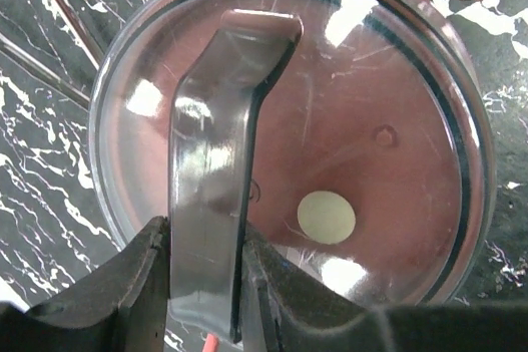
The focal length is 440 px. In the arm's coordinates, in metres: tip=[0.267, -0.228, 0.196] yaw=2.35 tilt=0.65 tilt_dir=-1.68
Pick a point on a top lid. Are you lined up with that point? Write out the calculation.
Top lid: pixel (370, 203)
Where the gripper would land if it went straight down: (323, 104)
Offset right in the picture ~ 0.051 m
Offset up in the picture ~ 0.009 m (measured in the arm's xy plane; from this camera angle, the point appears below the landing spot)
Picture right, in the arm's axes = (cos(yaw), sin(yaw)) = (cos(2.35), sin(2.35)) = (-0.703, 0.711)
Picture up, in the arm's axes = (-sin(yaw), cos(yaw)) = (-0.711, -0.703)
Move = offset right * picture right + offset up * picture up = 0.051 * (-0.703, 0.711) + 0.009 * (-0.711, -0.703) = (-0.042, 0.030) m
Target = tip + move = (0.267, -0.228) + (-0.042, 0.030) = (0.225, -0.198) m
Length of the move = sqrt((-0.042)**2 + 0.030**2) = 0.052 m
Lined up (within 0.02 m)? 0.052 >= 0.02, so no
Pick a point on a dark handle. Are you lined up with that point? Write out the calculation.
Dark handle: pixel (228, 81)
Where the gripper would land if it went straight down: (323, 104)
Offset right in the picture ~ 0.015 m (measured in the arm's xy plane; from this camera angle, the point appears left of the landing spot)
Offset up in the picture ~ 0.052 m
Picture right, in the arm's axes = (cos(yaw), sin(yaw)) = (cos(2.35), sin(2.35)) = (-0.703, 0.711)
Picture up, in the arm's axes = (-sin(yaw), cos(yaw)) = (-0.711, -0.703)
Move = offset right * picture right + offset up * picture up = 0.015 * (-0.703, 0.711) + 0.052 * (-0.711, -0.703) = (-0.048, -0.026) m
Target = tip + move = (0.267, -0.228) + (-0.048, -0.026) = (0.219, -0.254) m
Length of the move = sqrt((-0.048)**2 + (-0.026)**2) = 0.055 m
Lined up (within 0.02 m)? 0.055 >= 0.02, so no
